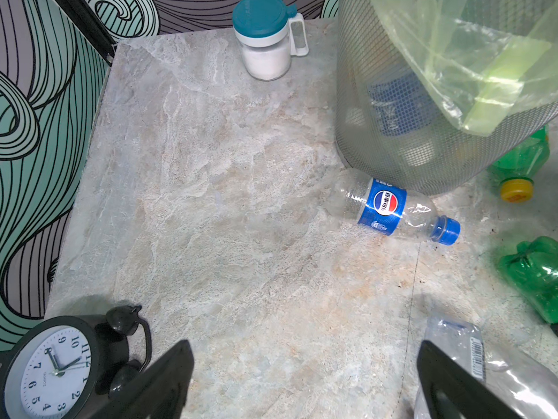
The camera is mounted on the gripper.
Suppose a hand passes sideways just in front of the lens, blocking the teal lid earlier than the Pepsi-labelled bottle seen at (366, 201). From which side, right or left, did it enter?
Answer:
left
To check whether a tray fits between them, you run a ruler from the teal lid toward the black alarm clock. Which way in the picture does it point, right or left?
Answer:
left
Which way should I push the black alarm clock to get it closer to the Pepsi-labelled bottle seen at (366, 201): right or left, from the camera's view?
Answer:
right
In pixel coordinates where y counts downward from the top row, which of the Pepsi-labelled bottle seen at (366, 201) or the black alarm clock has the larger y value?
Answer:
the black alarm clock
